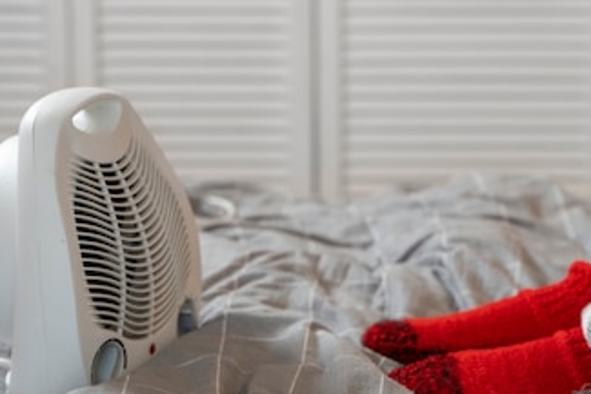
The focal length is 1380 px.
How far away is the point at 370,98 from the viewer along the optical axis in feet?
8.64

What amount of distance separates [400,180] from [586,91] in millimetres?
397

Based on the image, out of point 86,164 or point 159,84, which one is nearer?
point 86,164

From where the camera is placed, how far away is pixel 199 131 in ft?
8.72

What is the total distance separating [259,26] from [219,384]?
1528 mm

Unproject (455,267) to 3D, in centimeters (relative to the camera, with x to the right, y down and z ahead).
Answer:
(19, 8, 160)

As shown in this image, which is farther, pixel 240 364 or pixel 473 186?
pixel 473 186

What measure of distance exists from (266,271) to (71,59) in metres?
1.17

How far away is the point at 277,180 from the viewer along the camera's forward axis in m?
2.67

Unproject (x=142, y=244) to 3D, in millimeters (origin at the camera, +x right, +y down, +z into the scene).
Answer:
(-138, 43, 1262)

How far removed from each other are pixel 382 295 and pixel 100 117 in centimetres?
47

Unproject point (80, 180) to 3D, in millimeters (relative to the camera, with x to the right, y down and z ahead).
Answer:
(-185, -14, 1206)

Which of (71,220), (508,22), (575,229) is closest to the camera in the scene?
(71,220)

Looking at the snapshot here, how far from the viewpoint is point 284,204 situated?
203 cm

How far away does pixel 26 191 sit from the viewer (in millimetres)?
1179

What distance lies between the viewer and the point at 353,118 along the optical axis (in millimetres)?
2642

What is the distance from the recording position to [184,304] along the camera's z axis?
137cm

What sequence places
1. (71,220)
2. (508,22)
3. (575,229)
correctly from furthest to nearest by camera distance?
(508,22)
(575,229)
(71,220)

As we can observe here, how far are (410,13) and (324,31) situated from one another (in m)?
0.17

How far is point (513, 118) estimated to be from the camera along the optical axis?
104 inches

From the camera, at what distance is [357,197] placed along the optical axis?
2.68 meters

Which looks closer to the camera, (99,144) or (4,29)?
(99,144)

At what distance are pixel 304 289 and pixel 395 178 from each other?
3.80 ft
